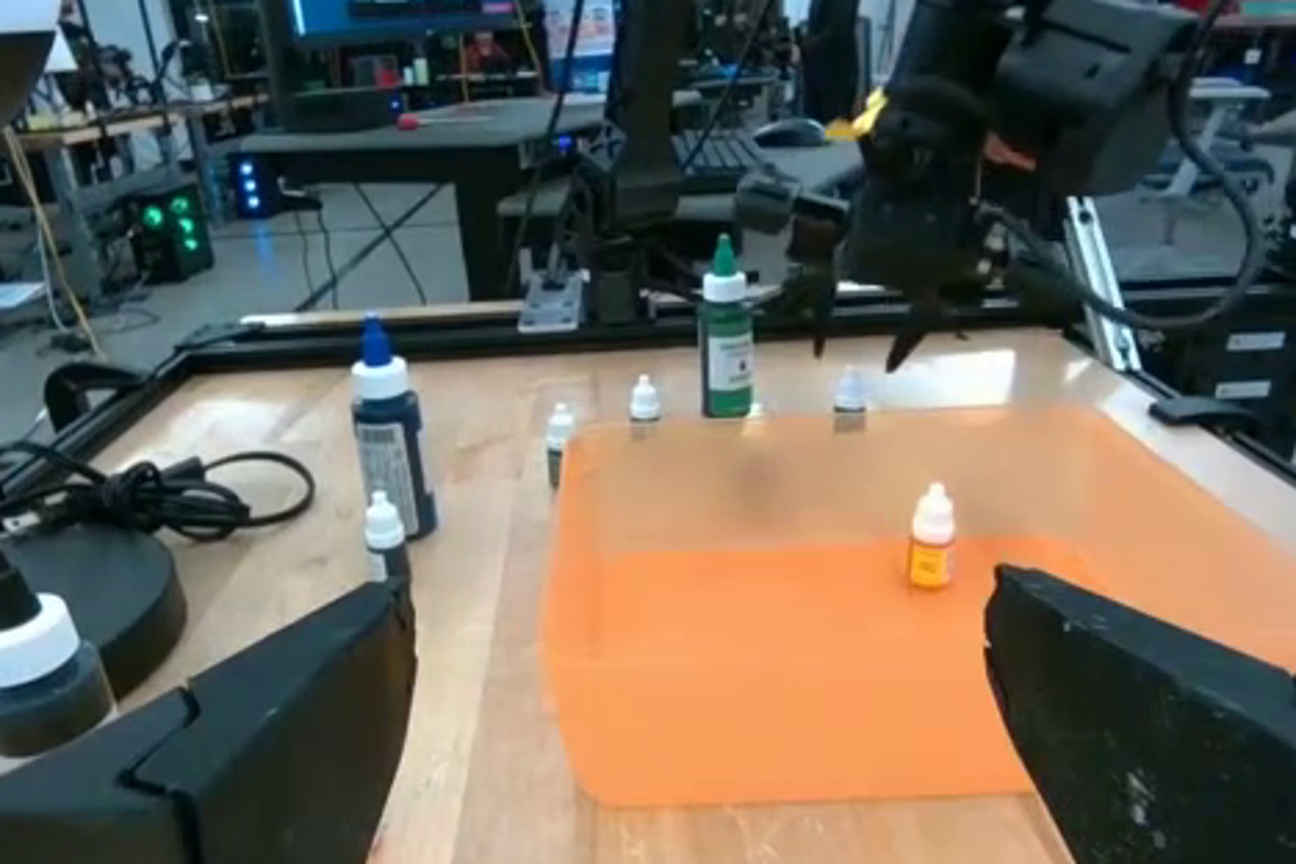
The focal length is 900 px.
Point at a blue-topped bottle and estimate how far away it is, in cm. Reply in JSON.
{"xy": [386, 402], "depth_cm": 44.7}
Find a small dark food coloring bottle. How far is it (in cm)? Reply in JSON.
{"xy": [40, 690], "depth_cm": 24.5}
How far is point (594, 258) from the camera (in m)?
0.73
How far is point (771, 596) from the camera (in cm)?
40.5
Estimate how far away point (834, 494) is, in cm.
42.9
